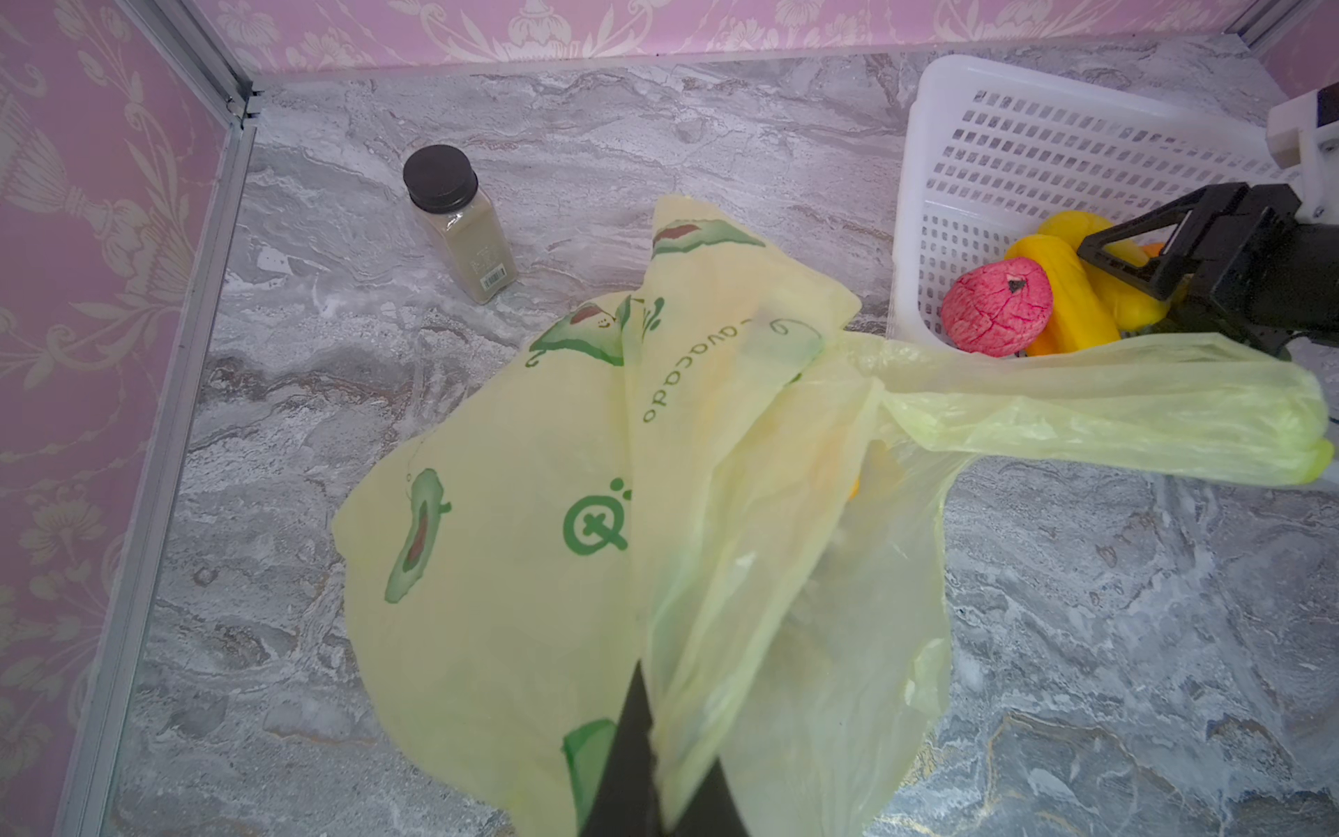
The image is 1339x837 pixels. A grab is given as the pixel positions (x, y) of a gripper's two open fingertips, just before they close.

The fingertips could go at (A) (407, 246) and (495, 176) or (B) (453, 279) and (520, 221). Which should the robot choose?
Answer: A

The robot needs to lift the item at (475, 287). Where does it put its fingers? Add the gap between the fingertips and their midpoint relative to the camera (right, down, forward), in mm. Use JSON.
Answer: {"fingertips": [[404, 227], [502, 190]], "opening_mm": 70, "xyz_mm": [-145, -131, 325]}

